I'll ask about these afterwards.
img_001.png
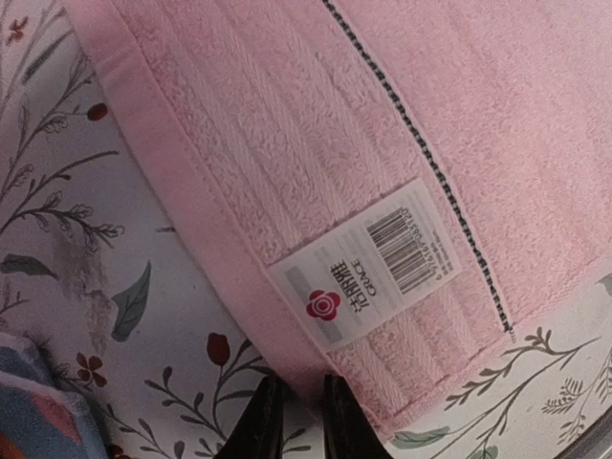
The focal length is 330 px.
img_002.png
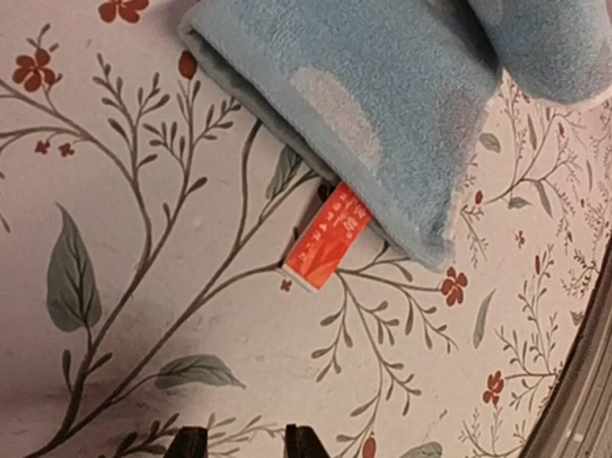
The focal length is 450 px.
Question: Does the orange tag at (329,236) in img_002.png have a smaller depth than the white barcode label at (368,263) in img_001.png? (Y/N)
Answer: N

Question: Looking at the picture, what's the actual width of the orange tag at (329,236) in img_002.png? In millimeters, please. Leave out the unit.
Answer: 16

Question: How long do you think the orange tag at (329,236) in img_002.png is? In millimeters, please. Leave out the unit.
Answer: 34

